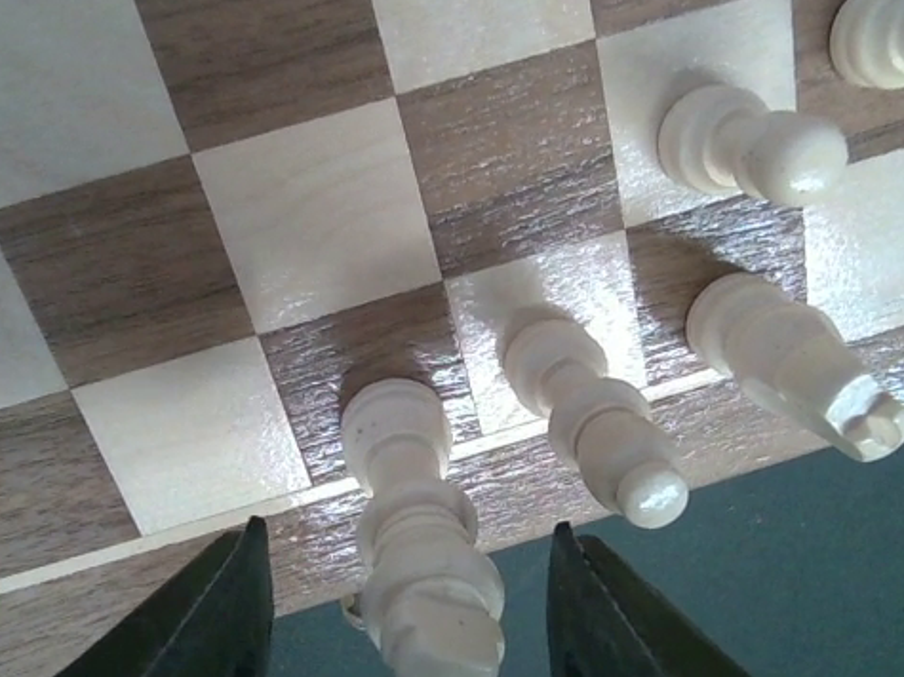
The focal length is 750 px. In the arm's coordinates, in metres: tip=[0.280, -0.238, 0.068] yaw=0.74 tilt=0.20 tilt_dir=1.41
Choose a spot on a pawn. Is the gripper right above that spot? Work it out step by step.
Pawn: at (903, 27)
Going straight down, the gripper lands at: (413, 570)
Error right in the picture: about 0.072 m
Error up in the picture: about 0.067 m
Picture right, in the arm's axes = (cos(yaw), sin(yaw)) = (cos(0.74), sin(0.74)) = (0.738, 0.674)
Picture up, in the arm's axes = (-sin(yaw), cos(yaw)) = (-0.674, 0.738)
Move = error right * picture right + error up * picture up = 0.072 * (0.738, 0.674) + 0.067 * (-0.674, 0.738) = (0.008, 0.098) m
Target = tip + move = (0.280, -0.238) + (0.008, 0.098) = (0.288, -0.140) m
Distance to move = sqrt(0.008^2 + 0.098^2) = 0.098 m
Lined up (within 0.02 m)? 0.098 >= 0.02, so no
